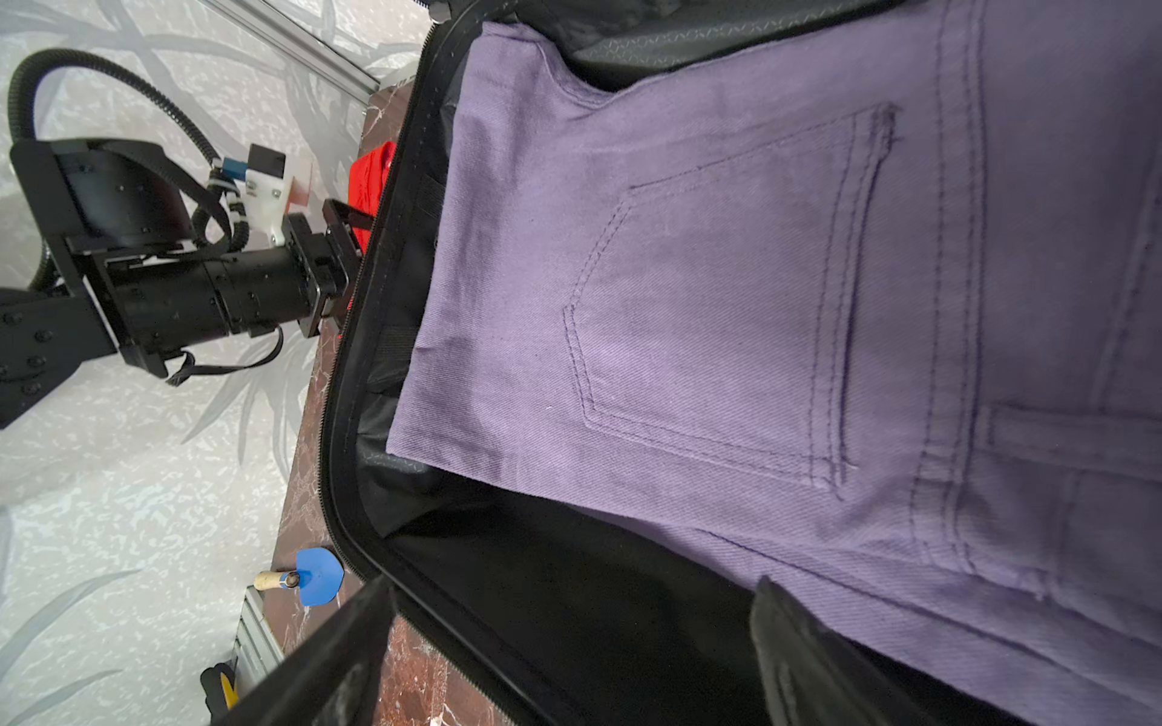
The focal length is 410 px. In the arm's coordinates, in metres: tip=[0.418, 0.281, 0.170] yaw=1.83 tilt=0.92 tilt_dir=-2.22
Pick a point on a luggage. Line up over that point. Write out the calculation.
Luggage: at (587, 626)
Where the gripper would land: (706, 536)
Gap right in the picture ≈ -0.063 m
Gap up in the picture ≈ -0.045 m
Picture right, in the arm's axes = (cos(yaw), sin(yaw)) = (cos(1.83), sin(1.83)) = (-0.256, 0.967)
Picture up, in the arm's axes = (-sin(yaw), cos(yaw)) = (-0.967, -0.256)
Move = gap right * picture right + gap up * picture up = -0.063 * (-0.256, 0.967) + (-0.045) * (-0.967, -0.256) = (0.060, -0.049) m
Target = tip + move = (0.418, 0.281) + (0.060, -0.049) = (0.478, 0.232) m
Distance to move = sqrt(0.060^2 + (-0.049)^2) = 0.077 m
Lined up already (within 0.02 m)? 0.077 >= 0.02, so no
